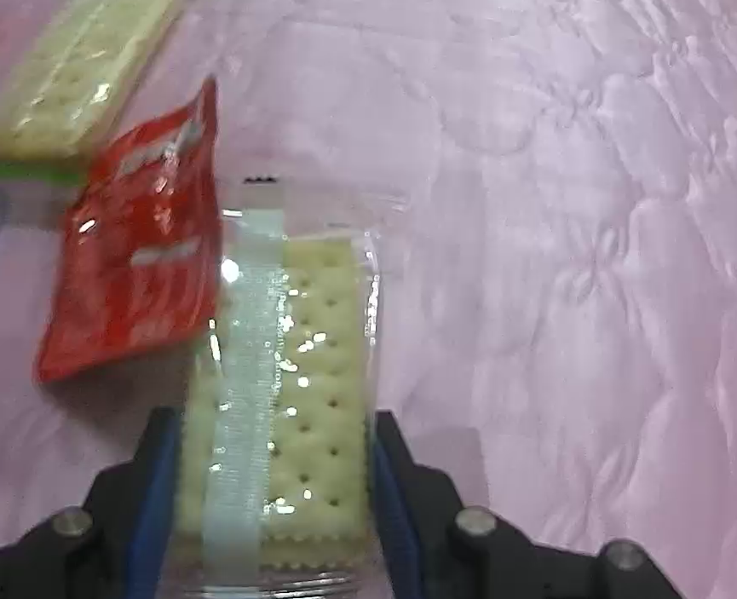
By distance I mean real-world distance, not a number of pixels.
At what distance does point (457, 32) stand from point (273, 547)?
20.5cm

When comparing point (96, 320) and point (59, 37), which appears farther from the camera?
point (59, 37)

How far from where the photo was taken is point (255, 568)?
0.100m

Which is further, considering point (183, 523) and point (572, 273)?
point (572, 273)

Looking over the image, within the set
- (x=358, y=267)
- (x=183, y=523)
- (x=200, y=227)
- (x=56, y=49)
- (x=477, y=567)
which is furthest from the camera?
(x=56, y=49)

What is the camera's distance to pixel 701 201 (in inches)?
6.98

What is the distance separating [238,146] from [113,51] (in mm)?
69

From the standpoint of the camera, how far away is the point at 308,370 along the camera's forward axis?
12.0cm

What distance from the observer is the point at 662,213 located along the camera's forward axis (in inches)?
6.75

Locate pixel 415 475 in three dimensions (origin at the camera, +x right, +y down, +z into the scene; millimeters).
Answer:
(10, 34, 99)

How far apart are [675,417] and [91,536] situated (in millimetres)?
155

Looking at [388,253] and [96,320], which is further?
[388,253]

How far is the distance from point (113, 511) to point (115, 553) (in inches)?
0.40

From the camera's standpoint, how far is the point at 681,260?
0.536 feet

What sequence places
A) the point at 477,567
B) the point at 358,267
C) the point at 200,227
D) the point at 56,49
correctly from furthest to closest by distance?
the point at 56,49 → the point at 358,267 → the point at 200,227 → the point at 477,567

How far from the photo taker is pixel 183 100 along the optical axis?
172 mm

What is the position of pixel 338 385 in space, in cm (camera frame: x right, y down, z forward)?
(-0.7, 2.0, 11.9)

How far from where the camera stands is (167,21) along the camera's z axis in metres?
0.184

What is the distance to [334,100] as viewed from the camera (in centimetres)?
17.8

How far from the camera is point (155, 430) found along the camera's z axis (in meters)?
0.101

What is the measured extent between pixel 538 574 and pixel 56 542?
7.5cm

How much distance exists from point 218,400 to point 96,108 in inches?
4.51

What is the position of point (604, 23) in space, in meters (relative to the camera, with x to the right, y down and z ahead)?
(0.130, -0.139, 0.225)
